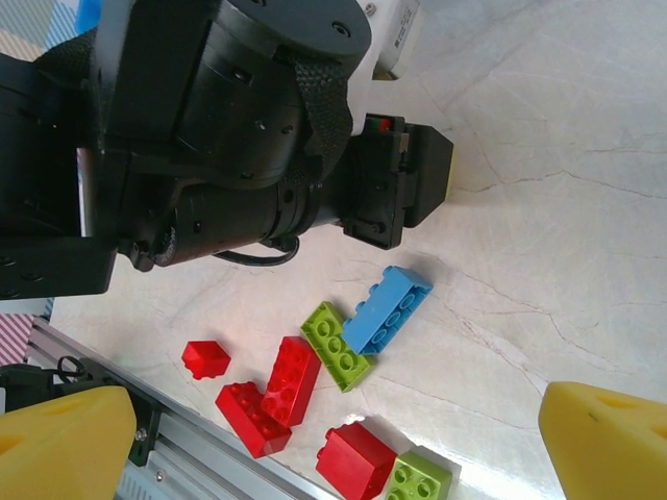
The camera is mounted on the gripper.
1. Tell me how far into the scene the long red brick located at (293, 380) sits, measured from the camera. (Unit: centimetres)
Maybe 31.5 cm.
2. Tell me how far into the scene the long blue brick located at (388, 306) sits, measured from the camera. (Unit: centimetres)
Maybe 26.7 cm.
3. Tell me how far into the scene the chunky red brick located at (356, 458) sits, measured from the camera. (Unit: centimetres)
Maybe 26.2 cm.
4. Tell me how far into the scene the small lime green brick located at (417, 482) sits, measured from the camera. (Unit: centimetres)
Maybe 24.6 cm.
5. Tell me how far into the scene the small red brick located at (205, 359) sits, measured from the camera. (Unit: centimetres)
Maybe 37.0 cm.
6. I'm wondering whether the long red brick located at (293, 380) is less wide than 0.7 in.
nope
